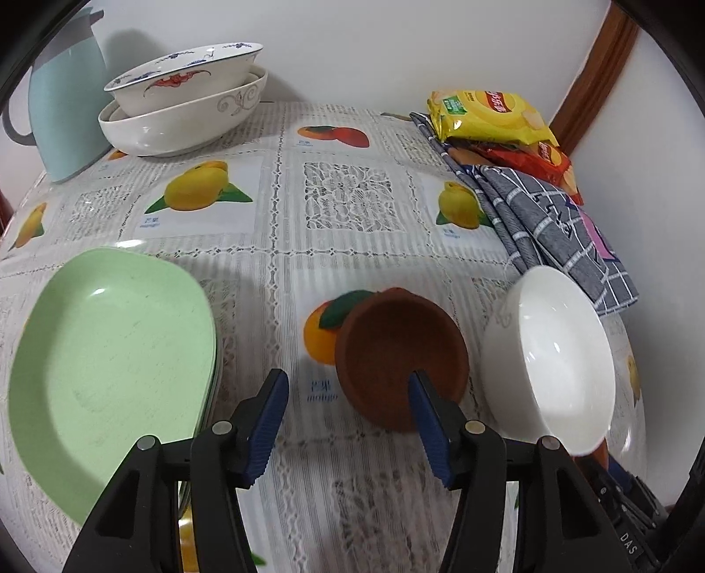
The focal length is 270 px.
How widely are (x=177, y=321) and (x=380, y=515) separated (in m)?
0.148

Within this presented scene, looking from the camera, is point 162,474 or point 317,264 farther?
point 317,264

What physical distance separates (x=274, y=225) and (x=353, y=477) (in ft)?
0.554

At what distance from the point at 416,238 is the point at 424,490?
18.1 cm

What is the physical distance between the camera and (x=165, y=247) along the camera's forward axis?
15.4cm

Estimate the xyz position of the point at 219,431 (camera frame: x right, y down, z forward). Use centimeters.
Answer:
(-3.8, 3.7, 6.8)

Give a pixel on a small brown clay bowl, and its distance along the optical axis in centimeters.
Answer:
(399, 357), 13.9 centimeters

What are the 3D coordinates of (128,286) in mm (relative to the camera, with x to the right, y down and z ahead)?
(-127, -12, 119)

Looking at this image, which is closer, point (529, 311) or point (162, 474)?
point (162, 474)

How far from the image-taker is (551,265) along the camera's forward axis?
195 millimetres

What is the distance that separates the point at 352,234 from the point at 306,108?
0.839ft

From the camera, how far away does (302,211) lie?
7.66 inches

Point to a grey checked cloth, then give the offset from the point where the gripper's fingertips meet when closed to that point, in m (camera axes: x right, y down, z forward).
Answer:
[547, 221], offset (0.182, -0.113, 0.059)

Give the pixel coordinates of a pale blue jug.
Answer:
(62,110)

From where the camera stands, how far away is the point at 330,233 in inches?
7.49

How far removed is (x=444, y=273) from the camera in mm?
196

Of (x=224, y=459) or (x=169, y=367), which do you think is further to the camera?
(x=169, y=367)

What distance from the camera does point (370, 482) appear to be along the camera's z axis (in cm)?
12.1

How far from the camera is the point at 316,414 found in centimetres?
13.2

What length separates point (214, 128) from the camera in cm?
18.7
